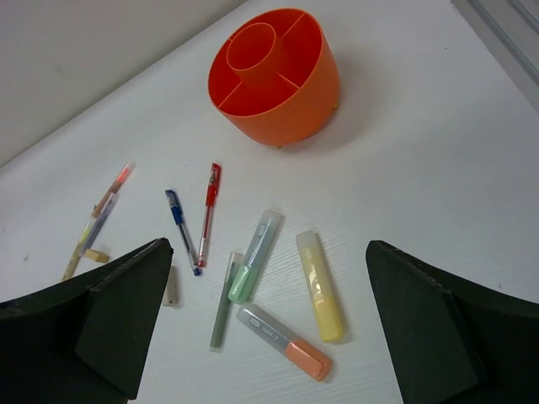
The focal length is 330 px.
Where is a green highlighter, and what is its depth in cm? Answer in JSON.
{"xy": [242, 288], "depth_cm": 38.5}
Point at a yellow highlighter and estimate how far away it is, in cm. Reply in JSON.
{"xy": [317, 277], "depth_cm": 35.1}
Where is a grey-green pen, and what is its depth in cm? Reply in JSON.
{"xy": [234, 261], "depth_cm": 41.7}
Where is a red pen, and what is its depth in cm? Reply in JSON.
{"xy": [216, 168], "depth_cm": 47.6}
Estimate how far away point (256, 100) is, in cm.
39.4
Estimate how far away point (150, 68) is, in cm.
64.5
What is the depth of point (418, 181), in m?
0.35
